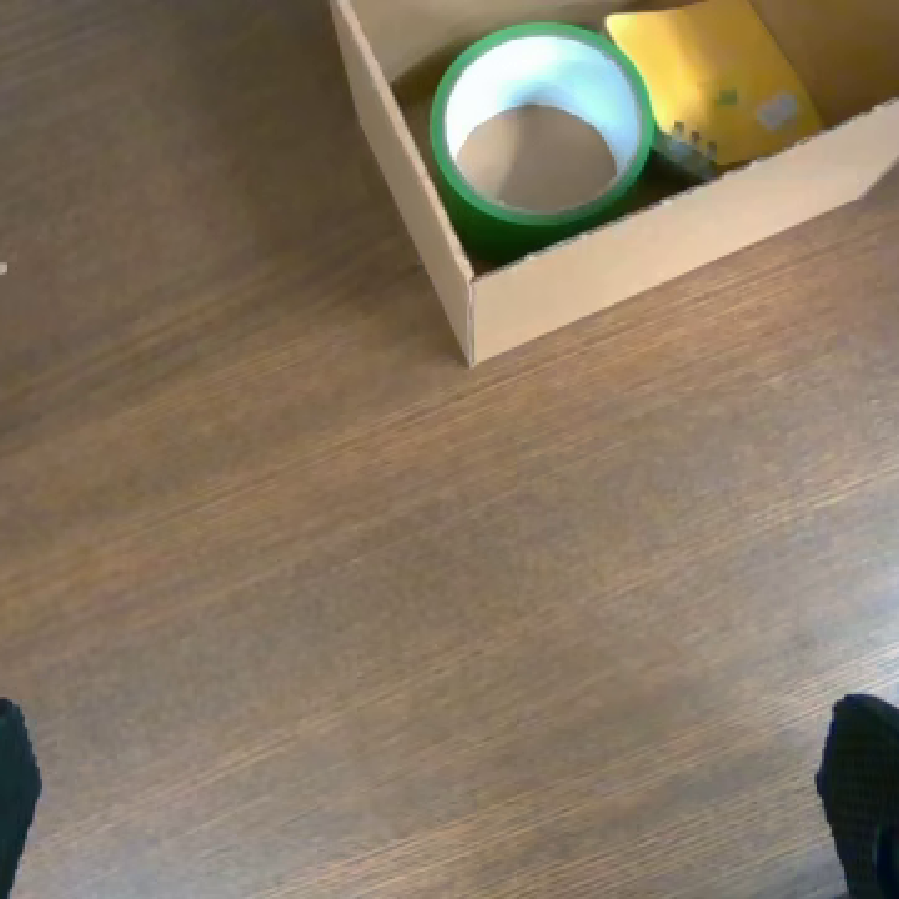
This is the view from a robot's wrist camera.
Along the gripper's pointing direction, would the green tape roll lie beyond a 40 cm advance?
no
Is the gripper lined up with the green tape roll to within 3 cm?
no
